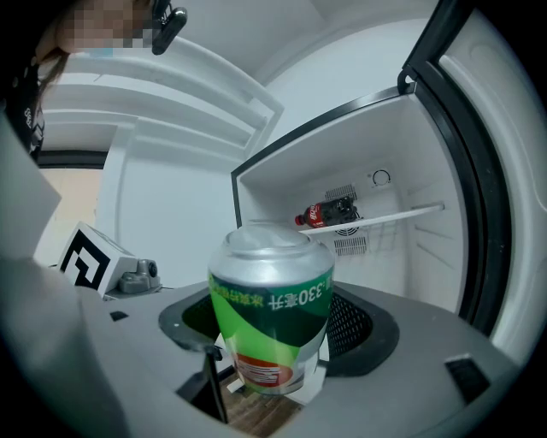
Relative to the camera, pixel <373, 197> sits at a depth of 29 centimetres.
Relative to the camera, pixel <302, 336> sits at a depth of 6 centimetres.
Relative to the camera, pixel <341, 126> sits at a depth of 16 centimetres.
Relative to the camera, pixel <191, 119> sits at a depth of 75 centimetres.
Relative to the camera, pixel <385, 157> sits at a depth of 24 centimetres.
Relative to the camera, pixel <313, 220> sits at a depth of 30 centimetres.
